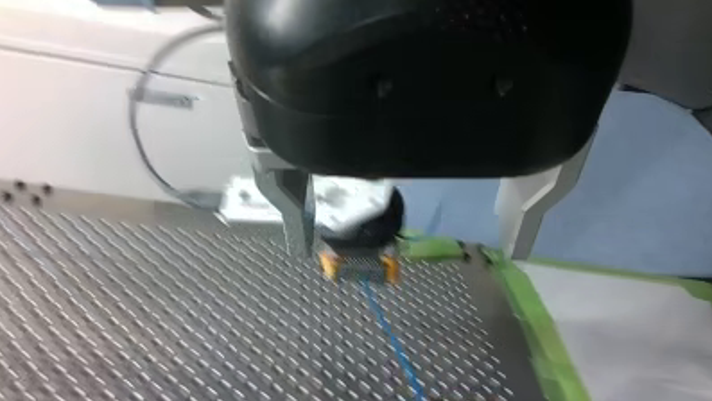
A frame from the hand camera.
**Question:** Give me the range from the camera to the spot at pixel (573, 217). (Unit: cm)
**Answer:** 82.3cm.

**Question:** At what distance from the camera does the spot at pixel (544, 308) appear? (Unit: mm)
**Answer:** 604mm.

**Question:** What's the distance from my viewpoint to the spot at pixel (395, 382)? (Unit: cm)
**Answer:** 46.0cm.

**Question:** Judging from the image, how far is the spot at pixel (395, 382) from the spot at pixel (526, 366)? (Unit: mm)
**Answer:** 136mm.

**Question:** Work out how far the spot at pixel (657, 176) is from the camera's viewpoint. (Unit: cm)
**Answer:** 90.7cm.

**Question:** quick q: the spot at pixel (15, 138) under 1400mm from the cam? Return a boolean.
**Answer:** True

